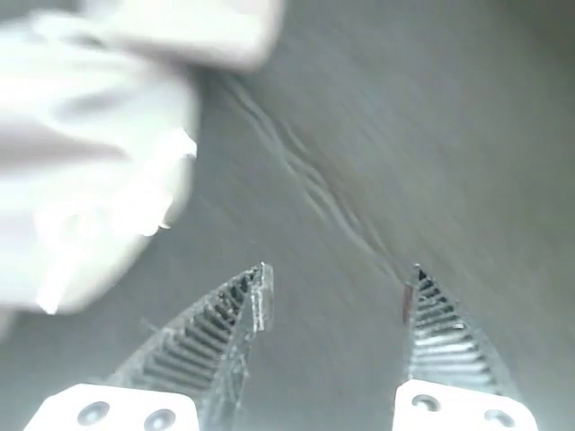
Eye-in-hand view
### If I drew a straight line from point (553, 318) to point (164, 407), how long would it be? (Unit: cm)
The distance is about 21.0 cm.

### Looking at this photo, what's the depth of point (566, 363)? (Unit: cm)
Estimated at 20.7 cm.

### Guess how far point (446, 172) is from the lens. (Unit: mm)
I'd say 223 mm.

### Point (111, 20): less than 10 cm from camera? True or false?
False.

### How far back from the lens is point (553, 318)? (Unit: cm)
Roughly 20.9 cm.

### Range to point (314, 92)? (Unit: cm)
Close to 23.2 cm.

